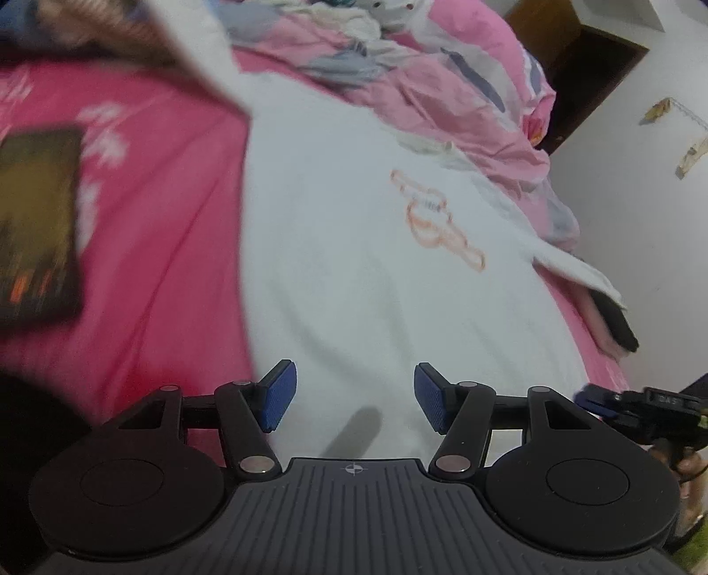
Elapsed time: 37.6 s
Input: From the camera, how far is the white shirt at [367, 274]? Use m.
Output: The z-distance from the camera to the white shirt at [367, 274] is 0.258 m.
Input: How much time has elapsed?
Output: 37.6 seconds
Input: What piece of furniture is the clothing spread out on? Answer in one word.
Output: Bed
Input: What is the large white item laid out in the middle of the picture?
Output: A long-sleeved shirt
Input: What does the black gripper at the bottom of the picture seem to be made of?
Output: It seems to be made mostly of black plastic.
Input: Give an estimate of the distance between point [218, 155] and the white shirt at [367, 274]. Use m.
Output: The white shirt at [367, 274] lies at a distance from point [218, 155] of about 0.161 m.
